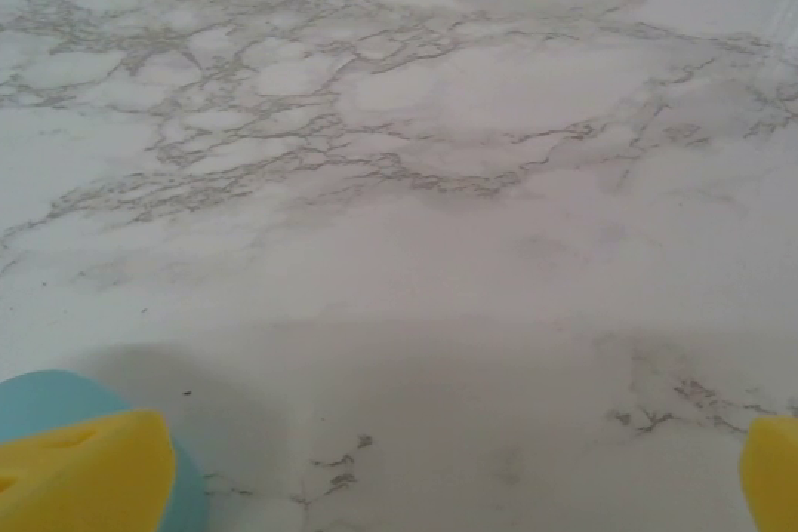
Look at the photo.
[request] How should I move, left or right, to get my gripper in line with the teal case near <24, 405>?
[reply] Left.
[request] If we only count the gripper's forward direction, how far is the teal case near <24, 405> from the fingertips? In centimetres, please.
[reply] 3.0 centimetres.
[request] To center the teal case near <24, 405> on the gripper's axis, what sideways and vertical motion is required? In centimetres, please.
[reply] 9.8 centimetres to the left and 2.3 centimetres down.
